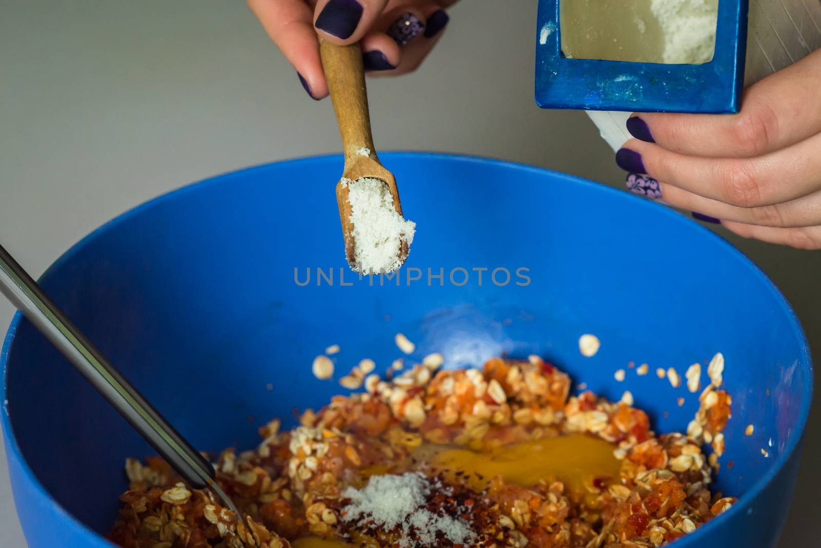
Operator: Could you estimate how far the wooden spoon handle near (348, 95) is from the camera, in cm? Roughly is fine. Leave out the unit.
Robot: 41
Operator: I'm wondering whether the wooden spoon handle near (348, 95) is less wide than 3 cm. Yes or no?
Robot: yes
